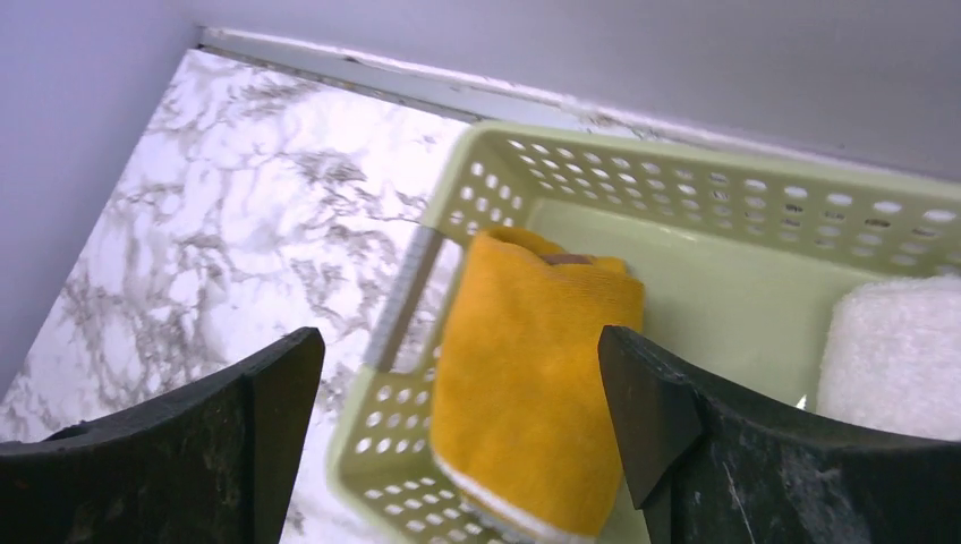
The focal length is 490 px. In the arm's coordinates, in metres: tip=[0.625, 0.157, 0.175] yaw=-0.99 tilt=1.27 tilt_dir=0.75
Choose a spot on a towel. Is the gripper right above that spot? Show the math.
Towel: pixel (521, 430)
Spot straight below the gripper: (572, 380)
Error right in the picture ~ -0.030 m
Error up in the picture ~ -0.022 m
Picture right, in the arm's axes = (cos(yaw), sin(yaw)) = (cos(-0.99), sin(-0.99)) = (0.549, -0.836)
Picture up, in the arm's axes = (-sin(yaw), cos(yaw)) = (0.836, 0.549)
Move = error right * picture right + error up * picture up = -0.030 * (0.549, -0.836) + (-0.022) * (0.836, 0.549) = (-0.035, 0.013) m
Goal = tip + move = (0.625, 0.157) + (-0.035, 0.013) = (0.590, 0.170) m
Length of the move = sqrt((-0.035)**2 + 0.013**2) = 0.037 m
Lined up (within 0.02 m)? 0.037 >= 0.02, so no
